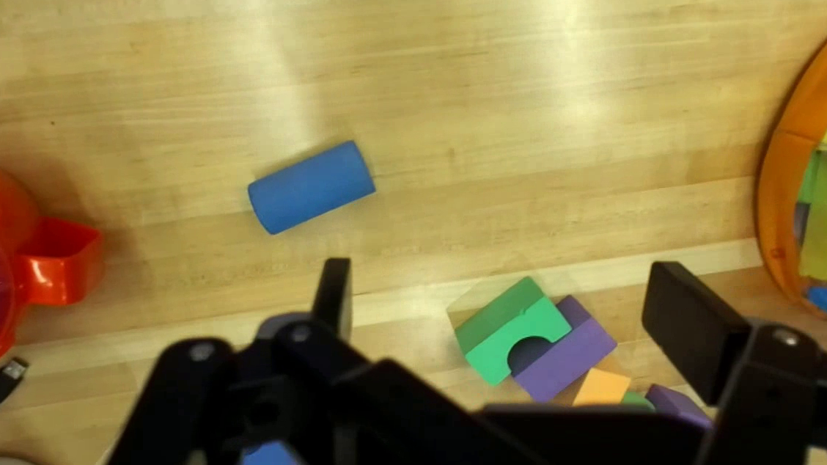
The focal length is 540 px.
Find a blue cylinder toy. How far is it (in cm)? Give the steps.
Location: (311, 188)
Edge pixels: (253, 212), (366, 164)
Size in the image = √((366 − 253)² + (212 − 164)²) = 123 px
Real size ≈ 7.8 cm
Distance from the camera = focal length × real size ÷ size in the image = 540 × 7.8 ÷ 123 = 34.2 cm
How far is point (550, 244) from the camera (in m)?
0.416
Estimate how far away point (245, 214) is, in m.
0.381
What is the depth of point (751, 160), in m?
0.416
